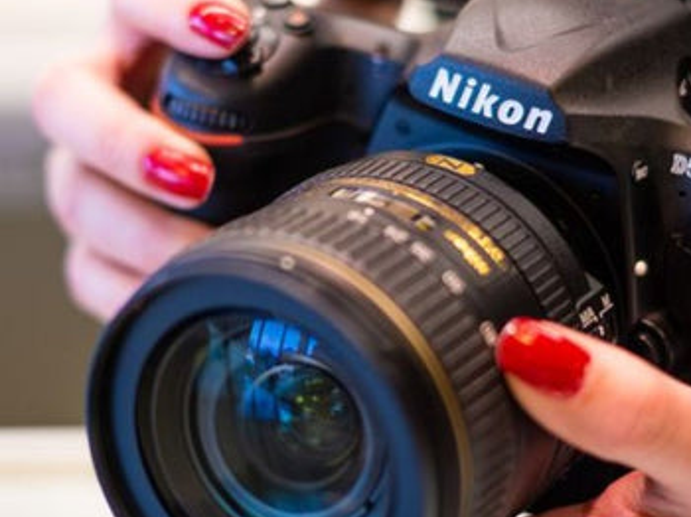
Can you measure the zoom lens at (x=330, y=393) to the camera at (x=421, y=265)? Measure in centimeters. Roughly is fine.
3 cm
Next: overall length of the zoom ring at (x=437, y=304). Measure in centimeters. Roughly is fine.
7 cm
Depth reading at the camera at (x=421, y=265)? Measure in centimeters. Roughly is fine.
46 cm
